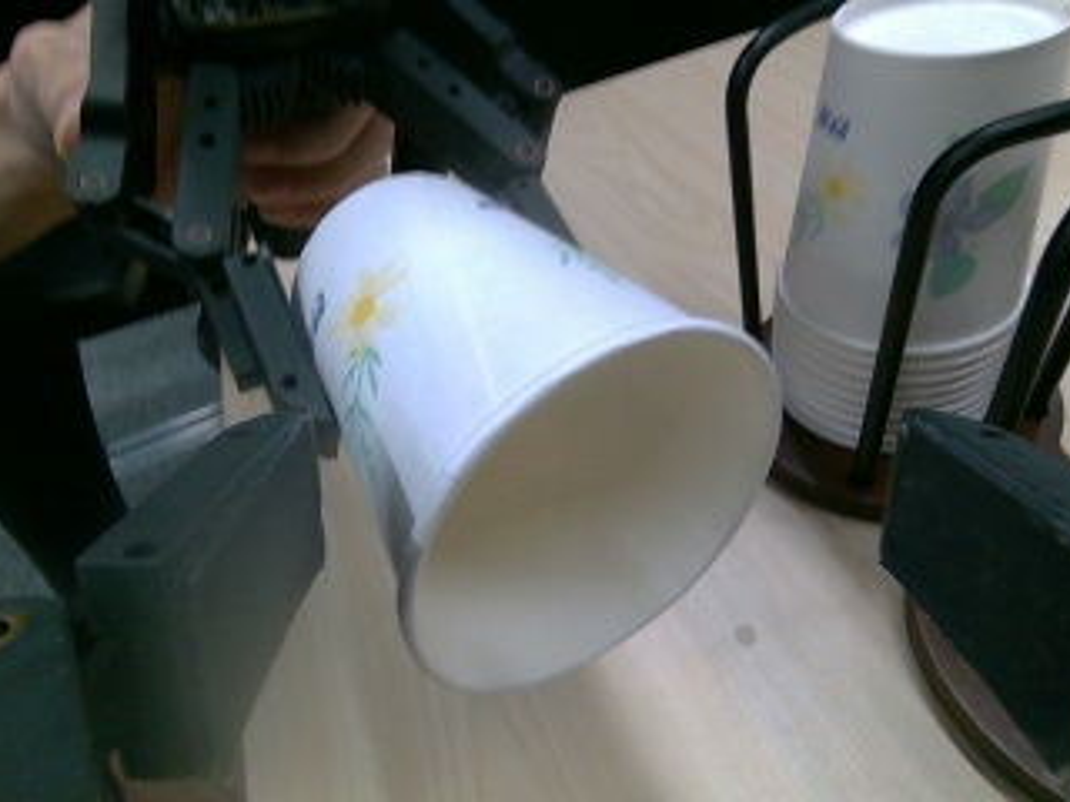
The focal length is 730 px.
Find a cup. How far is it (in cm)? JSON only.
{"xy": [529, 559], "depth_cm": 12.0}
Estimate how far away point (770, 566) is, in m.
0.226
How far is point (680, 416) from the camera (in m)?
0.113
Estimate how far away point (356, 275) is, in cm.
12.5
